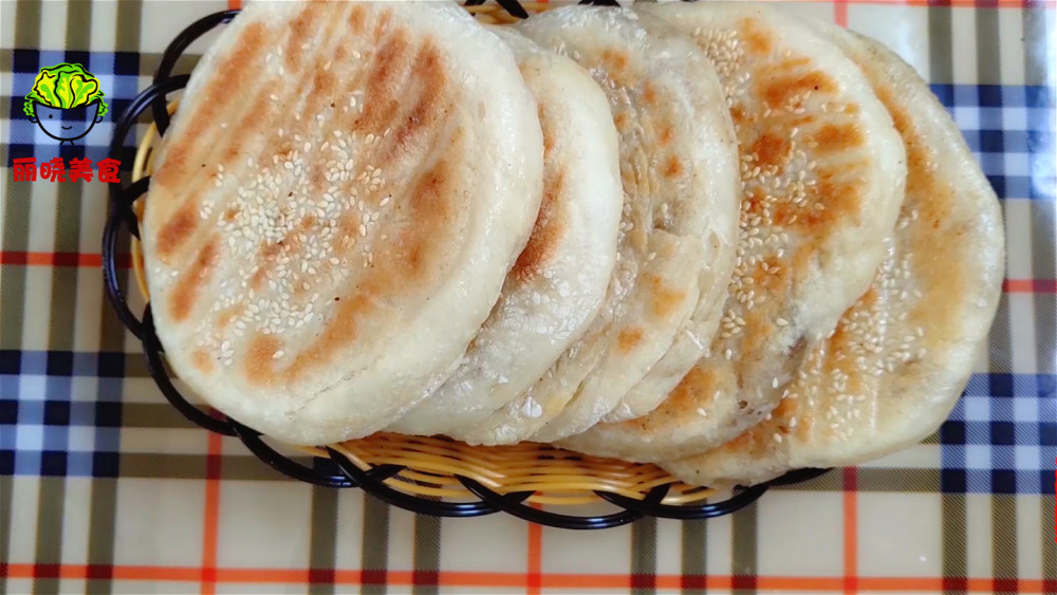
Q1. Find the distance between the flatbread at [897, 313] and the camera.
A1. 37.1 cm

